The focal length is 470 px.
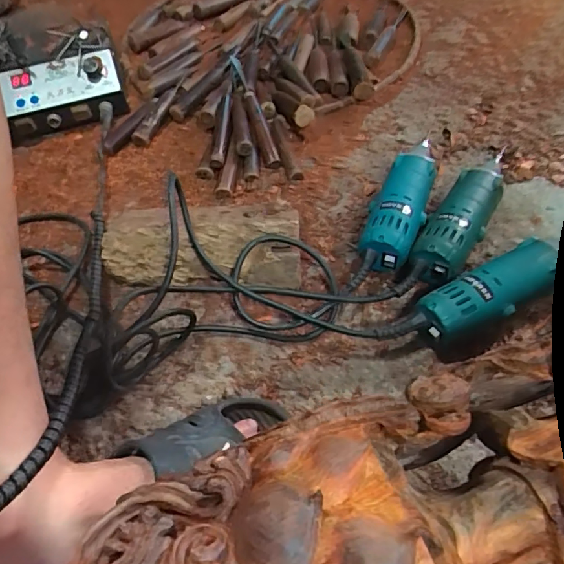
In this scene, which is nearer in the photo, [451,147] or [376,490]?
[376,490]

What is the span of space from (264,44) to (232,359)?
57.3cm

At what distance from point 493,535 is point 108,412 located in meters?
0.335

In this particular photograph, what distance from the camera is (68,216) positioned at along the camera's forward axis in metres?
0.595

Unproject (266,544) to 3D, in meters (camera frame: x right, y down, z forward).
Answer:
(-0.006, 0.102, 0.184)

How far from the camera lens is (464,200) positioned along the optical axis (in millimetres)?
495

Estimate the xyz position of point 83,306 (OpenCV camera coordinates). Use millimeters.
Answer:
(-216, 27, 513)

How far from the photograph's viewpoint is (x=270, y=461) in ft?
0.744

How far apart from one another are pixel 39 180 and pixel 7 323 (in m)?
0.444

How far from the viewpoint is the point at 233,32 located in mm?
828

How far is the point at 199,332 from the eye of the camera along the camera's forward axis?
1.559ft

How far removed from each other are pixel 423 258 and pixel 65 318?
373mm

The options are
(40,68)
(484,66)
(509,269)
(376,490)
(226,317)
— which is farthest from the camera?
(484,66)

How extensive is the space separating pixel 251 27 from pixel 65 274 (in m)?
0.550

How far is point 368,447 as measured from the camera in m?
0.216

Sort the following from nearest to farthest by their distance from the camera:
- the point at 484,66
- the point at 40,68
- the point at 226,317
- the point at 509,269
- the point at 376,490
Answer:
the point at 376,490 < the point at 509,269 < the point at 226,317 < the point at 40,68 < the point at 484,66

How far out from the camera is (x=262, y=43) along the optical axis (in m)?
0.795

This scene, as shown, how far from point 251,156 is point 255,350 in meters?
0.267

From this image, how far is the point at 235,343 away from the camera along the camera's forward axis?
47.0 centimetres

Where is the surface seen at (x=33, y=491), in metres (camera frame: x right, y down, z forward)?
(-0.148, 0.125, 0.281)

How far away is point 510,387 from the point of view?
0.300 m

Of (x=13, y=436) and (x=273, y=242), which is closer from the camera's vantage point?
(x=13, y=436)

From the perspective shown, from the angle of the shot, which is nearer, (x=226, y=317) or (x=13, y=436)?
(x=13, y=436)
